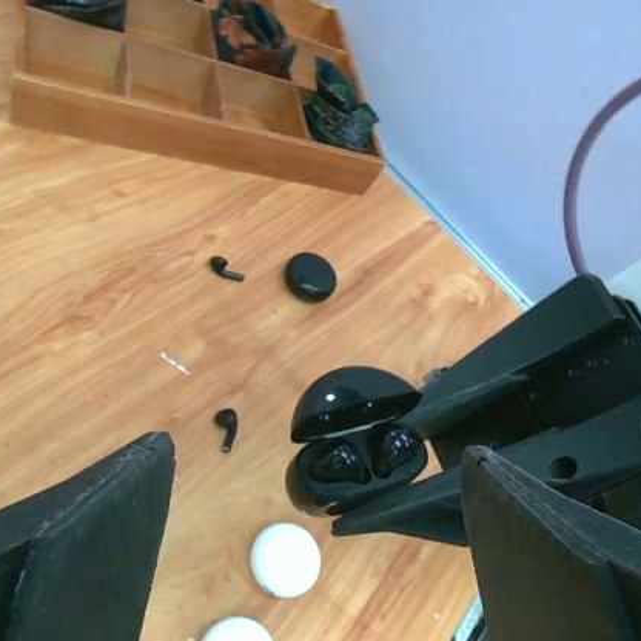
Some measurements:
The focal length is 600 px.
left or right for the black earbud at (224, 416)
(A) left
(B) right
A
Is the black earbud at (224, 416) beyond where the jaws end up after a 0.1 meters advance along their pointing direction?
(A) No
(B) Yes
B
